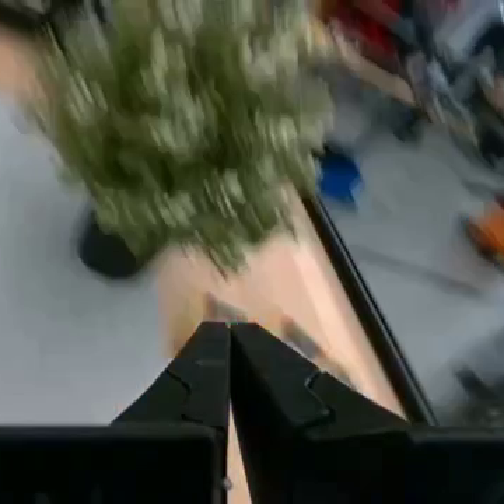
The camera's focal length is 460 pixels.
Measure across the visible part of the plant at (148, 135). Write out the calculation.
Real size ≈ 15.6 cm
Opposite edges: (48, 135), (324, 135)
Size in the image = 324 - 48 = 276 px
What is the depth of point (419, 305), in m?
2.576
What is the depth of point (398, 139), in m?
4.618
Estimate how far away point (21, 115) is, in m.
0.445
